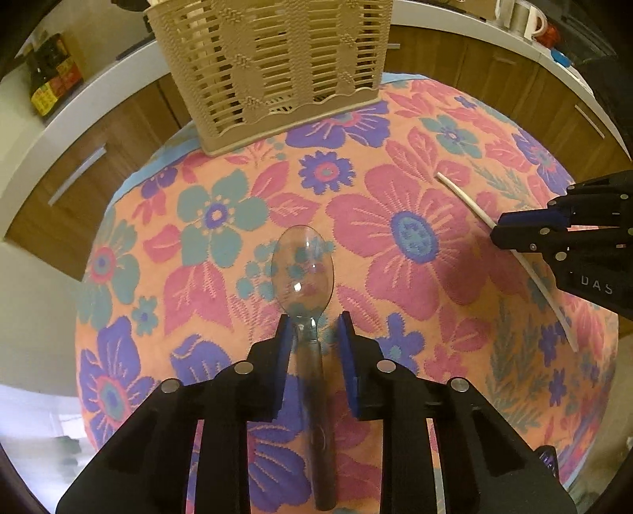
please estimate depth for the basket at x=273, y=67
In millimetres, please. approximately 135 millimetres
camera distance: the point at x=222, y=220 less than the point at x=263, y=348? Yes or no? no
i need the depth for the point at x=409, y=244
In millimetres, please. approximately 146 millimetres
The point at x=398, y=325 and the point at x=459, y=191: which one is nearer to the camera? the point at x=398, y=325
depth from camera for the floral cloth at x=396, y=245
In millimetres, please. approximately 146 millimetres
